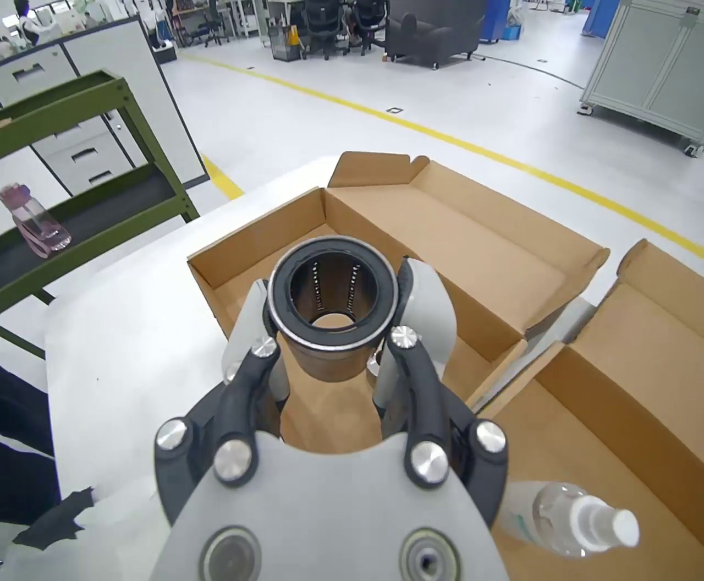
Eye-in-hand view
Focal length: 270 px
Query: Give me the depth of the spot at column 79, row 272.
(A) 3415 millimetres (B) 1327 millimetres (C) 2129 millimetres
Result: (B)
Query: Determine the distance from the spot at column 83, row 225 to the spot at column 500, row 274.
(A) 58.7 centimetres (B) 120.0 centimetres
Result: (B)
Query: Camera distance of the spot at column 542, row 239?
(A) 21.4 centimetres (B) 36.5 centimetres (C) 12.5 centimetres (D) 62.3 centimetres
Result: (B)
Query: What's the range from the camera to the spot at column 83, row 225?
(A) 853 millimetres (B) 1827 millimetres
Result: (A)
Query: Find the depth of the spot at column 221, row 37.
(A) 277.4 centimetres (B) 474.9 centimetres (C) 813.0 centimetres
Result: (B)
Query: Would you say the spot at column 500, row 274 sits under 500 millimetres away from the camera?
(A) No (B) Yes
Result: (B)
